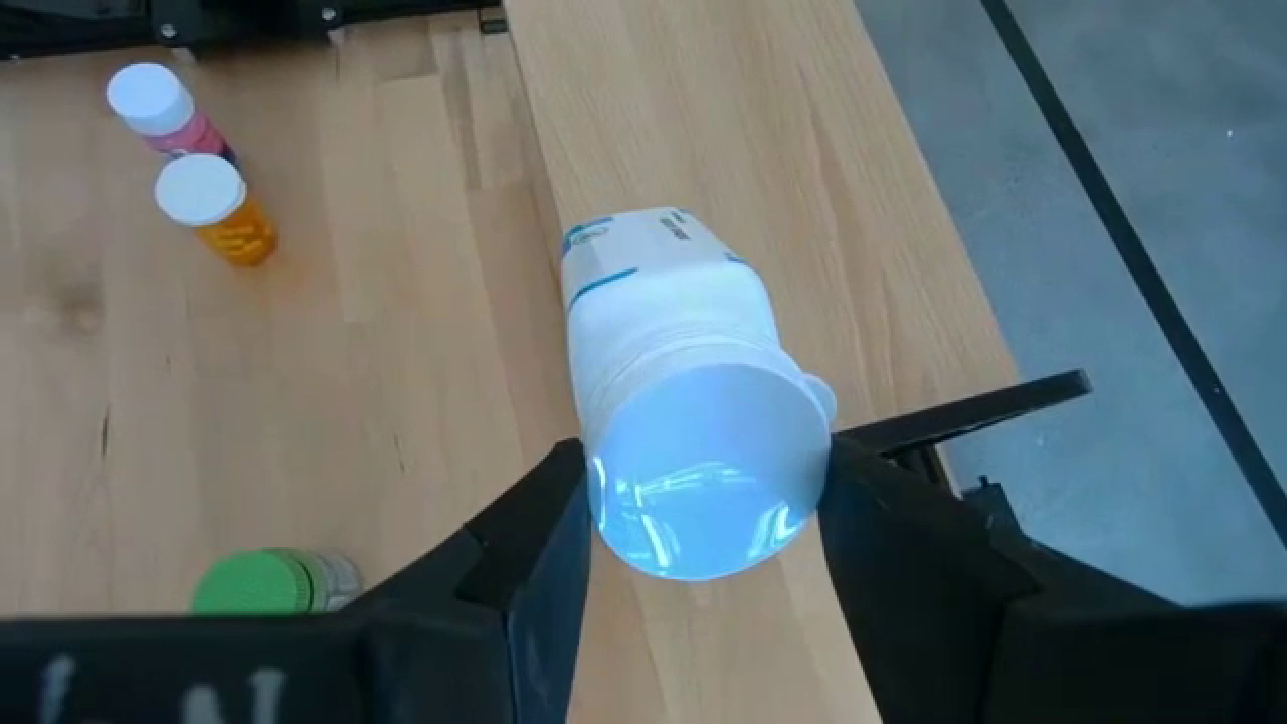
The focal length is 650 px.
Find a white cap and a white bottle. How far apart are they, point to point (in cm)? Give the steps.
White cap: at (149, 99), depth ~ 37.2 cm
White bottle: at (704, 411), depth ~ 8.4 cm
Gap across the image ~ 33.3 cm
Depth gap = 37.2 - 8.4 = 28.8 cm
Straight-line distance = sqrt(gap across the image**2 + depth gap**2) = sqrt(33.3**2 + 28.8**2) = 44.0 cm
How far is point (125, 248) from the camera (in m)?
0.423
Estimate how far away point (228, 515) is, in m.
0.380
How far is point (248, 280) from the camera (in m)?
0.426
